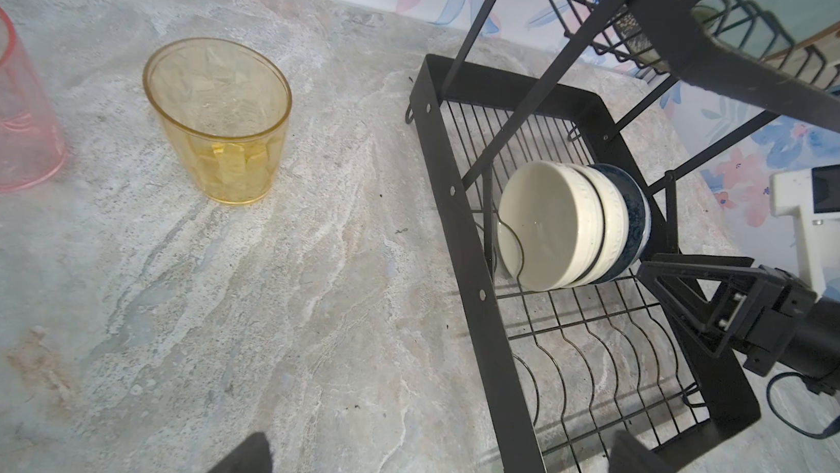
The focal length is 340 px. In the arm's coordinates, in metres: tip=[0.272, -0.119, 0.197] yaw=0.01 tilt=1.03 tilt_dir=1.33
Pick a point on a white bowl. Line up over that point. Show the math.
White bowl: pixel (549, 200)
Where the gripper would land: (337, 459)
Gap right in the image: about 0.148 m
Gap up in the image: about 0.189 m
Image right, in the arm's axes = (cos(yaw), sin(yaw)) = (cos(0.01), sin(0.01)) = (1.000, 0.010)
Image up, in the arm's axes = (-sin(yaw), cos(yaw)) = (-0.010, 1.000)
Move = gap right * image right + gap up * image up = 0.148 * (1.000, 0.010) + 0.189 * (-0.010, 1.000) = (0.146, 0.190) m
Target = tip + move = (0.272, -0.119) + (0.146, 0.190) = (0.418, 0.071) m
Distance to move = sqrt(0.146^2 + 0.190^2) = 0.240 m
Lined up to begin with (within 0.02 m)? 0.240 >= 0.02, so no
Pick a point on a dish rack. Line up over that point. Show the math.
Dish rack: pixel (590, 367)
Where the gripper would land: (337, 459)
Gap right in the image: about 0.251 m
Gap up in the image: about 0.077 m
Image right, in the arm's axes = (cos(yaw), sin(yaw)) = (cos(0.01), sin(0.01)) = (1.000, 0.010)
Image up, in the arm's axes = (-sin(yaw), cos(yaw)) = (-0.010, 1.000)
Move = gap right * image right + gap up * image up = 0.251 * (1.000, 0.010) + 0.077 * (-0.010, 1.000) = (0.250, 0.080) m
Target = tip + move = (0.272, -0.119) + (0.250, 0.080) = (0.522, -0.039) m
Distance to move = sqrt(0.250^2 + 0.080^2) = 0.262 m
Lined up to begin with (within 0.02 m)? 0.262 >= 0.02, so no
